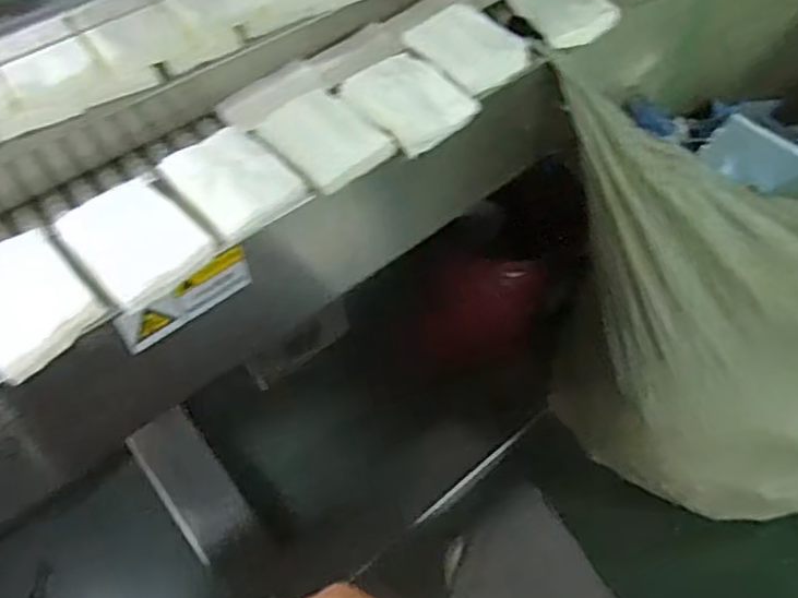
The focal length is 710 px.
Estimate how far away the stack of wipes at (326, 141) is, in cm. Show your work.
Opposite edges: (286, 102), (366, 174)
Physical span ~ 8.7 cm
Apparent span = sqrt((366 - 286)**2 + (174 - 102)**2) = 108 px
Distance = focal length * physical span / apparent span = 710 * 8.7 / 108 = 57.2 cm
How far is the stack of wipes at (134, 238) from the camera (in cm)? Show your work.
Opposite edges: (95, 196), (175, 287)
Physical span ~ 8.9 cm
Apparent span = sqrt((175 - 95)**2 + (287 - 196)**2) = 121 px
Distance = focal length * physical span / apparent span = 710 * 8.9 / 121 = 52.2 cm
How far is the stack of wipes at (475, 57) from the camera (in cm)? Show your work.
Opposite edges: (430, 17), (513, 79)
Physical span ~ 9.6 cm
Apparent span = sqrt((513 - 430)**2 + (79 - 17)**2) = 104 px
Distance = focal length * physical span / apparent span = 710 * 9.6 / 104 = 65.5 cm
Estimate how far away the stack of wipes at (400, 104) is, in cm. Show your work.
Opposite edges: (369, 66), (449, 136)
Physical span ~ 9.3 cm
Apparent span = sqrt((449 - 369)**2 + (136 - 66)**2) = 106 px
Distance = focal length * physical span / apparent span = 710 * 9.3 / 106 = 62.3 cm
